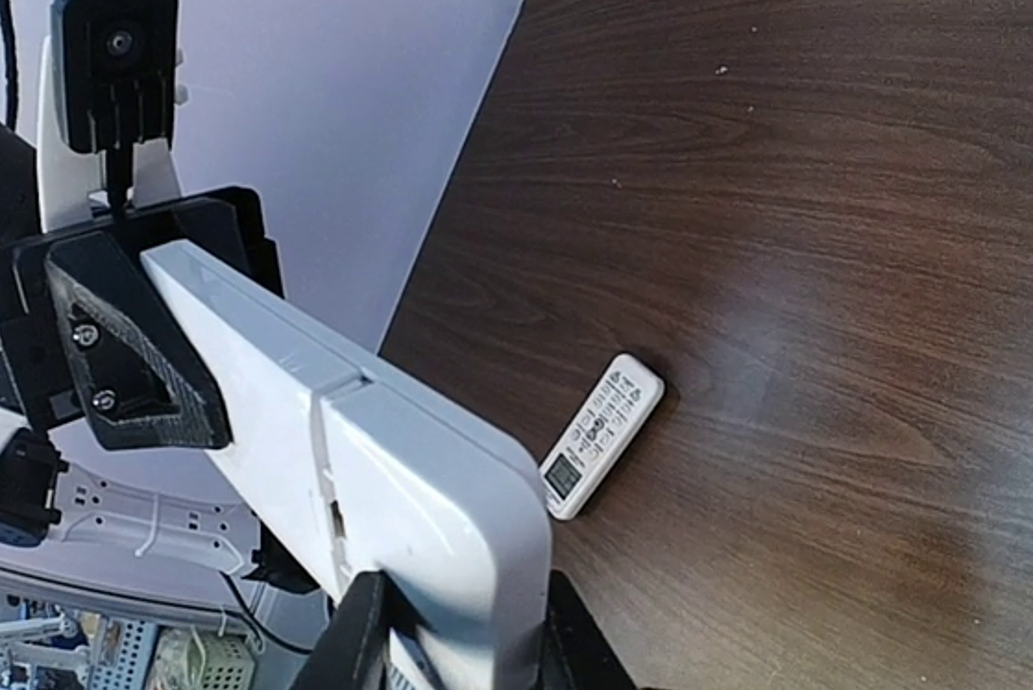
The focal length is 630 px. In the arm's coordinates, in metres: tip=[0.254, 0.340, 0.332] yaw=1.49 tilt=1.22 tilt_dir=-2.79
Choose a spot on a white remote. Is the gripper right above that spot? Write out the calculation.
White remote: at (629, 391)
Where the gripper would land: (892, 571)
Error right in the image: about -0.150 m
Error up in the image: about 0.167 m
Image right, in the arm's axes = (cos(yaw), sin(yaw)) = (cos(1.49), sin(1.49)) = (0.081, 0.997)
Image up, in the arm's axes = (-sin(yaw), cos(yaw)) = (-0.997, 0.081)
Move = error right * image right + error up * image up = -0.150 * (0.081, 0.997) + 0.167 * (-0.997, 0.081) = (-0.179, -0.136) m
Goal = tip + move = (0.254, 0.340) + (-0.179, -0.136) = (0.075, 0.204) m
Distance to move = sqrt((-0.179)^2 + (-0.136)^2) = 0.225 m
Lined up (within 0.02 m)? 0.225 >= 0.02, so no
